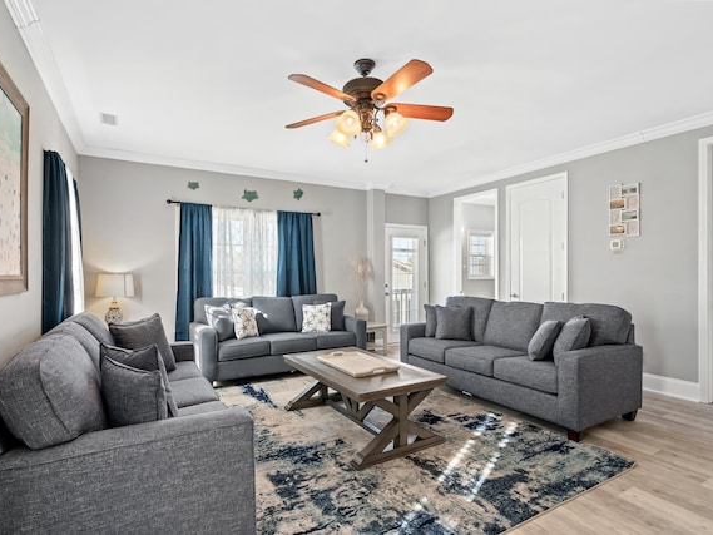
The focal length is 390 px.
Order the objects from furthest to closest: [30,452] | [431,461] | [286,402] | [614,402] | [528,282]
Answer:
[528,282] → [286,402] → [614,402] → [431,461] → [30,452]

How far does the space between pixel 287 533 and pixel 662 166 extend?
15.1 ft

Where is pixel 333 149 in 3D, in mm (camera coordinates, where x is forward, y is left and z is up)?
(4490, 264, 1347)

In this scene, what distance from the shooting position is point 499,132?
158 inches

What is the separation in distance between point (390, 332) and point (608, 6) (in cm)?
532

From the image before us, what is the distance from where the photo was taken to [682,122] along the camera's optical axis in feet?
12.5

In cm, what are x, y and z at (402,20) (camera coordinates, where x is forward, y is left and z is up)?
(220, -26, 137)

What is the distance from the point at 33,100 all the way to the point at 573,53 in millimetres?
3420

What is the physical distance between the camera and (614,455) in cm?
265

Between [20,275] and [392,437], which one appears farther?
[392,437]

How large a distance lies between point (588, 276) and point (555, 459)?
2.71 m

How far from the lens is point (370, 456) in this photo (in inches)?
97.9

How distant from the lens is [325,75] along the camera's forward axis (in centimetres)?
281

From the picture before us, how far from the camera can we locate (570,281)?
4.81 m

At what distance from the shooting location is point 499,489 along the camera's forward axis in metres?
2.23

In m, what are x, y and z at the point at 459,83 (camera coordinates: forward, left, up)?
(2.93, -0.75, 1.36)

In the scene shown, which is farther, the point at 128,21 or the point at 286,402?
the point at 286,402

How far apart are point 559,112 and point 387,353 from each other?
3673 mm

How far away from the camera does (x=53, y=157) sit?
8.80ft

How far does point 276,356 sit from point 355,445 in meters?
1.89

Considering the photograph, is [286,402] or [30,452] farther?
[286,402]

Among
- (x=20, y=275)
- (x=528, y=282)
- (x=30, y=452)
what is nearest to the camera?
(x=30, y=452)

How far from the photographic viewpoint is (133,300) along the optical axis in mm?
4593
